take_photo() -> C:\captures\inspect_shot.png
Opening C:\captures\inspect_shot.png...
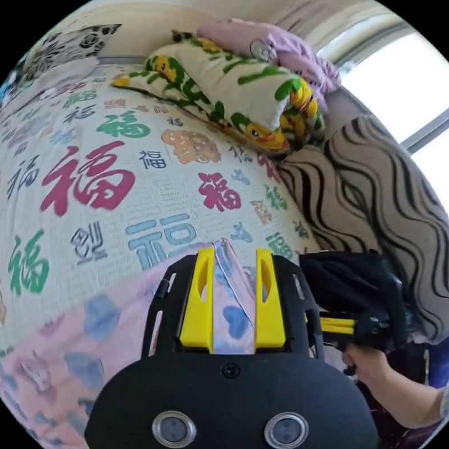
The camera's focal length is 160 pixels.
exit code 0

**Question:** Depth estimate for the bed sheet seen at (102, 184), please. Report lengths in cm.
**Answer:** 29.1

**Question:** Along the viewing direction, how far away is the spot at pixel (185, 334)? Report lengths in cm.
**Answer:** 5.9

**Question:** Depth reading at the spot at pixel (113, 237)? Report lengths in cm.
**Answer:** 25.6

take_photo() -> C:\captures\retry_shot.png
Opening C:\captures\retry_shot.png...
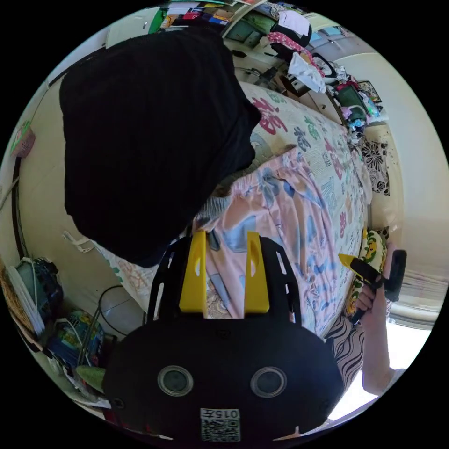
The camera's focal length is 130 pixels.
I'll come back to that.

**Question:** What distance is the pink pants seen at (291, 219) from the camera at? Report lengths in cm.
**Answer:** 28.6

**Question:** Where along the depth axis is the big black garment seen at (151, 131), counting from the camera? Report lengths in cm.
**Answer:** 8.9

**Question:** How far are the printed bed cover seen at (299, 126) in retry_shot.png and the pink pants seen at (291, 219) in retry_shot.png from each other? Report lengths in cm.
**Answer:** 36.5

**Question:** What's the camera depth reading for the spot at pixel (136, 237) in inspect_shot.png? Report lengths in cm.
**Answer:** 28.1

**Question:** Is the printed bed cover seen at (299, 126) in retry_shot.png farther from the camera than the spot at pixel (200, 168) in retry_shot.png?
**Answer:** yep

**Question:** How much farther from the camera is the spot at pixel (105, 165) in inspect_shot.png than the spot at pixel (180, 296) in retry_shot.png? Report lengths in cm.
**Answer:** 25.0

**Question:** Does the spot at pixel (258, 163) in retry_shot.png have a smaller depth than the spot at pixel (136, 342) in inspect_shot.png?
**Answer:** nope

